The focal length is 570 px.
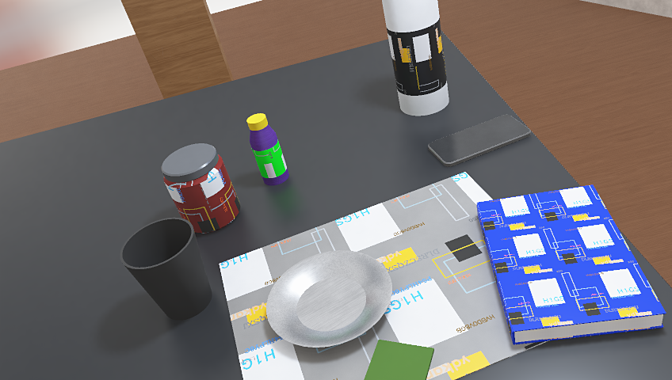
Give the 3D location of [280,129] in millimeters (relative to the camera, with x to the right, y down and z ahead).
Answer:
(-105, -114, 1080)

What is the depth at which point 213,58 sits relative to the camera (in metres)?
2.726

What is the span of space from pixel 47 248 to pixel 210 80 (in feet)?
6.436

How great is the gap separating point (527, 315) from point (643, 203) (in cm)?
159.5

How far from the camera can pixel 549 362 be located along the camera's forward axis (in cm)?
57.0

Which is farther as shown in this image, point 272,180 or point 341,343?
point 272,180

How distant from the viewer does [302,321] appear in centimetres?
67.6

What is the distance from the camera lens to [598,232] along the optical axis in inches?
26.13

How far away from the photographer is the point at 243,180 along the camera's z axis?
965 millimetres

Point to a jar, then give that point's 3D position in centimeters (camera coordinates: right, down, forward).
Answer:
(200, 187), at (-19.1, -0.4, 81.5)

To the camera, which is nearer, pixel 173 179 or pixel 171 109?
pixel 173 179

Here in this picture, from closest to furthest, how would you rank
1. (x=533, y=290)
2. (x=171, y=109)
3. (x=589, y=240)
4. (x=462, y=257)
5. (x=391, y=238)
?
(x=533, y=290) → (x=589, y=240) → (x=462, y=257) → (x=391, y=238) → (x=171, y=109)

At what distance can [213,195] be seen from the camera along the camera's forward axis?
0.831m

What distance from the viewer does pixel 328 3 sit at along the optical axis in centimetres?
437.1

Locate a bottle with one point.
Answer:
(267, 150)

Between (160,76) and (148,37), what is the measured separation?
19.1 centimetres

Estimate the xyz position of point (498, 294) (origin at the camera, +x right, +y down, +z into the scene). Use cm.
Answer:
(18.4, 11.9, 65.0)

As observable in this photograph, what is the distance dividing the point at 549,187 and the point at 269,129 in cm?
41.7

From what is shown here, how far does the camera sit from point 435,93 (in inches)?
38.82
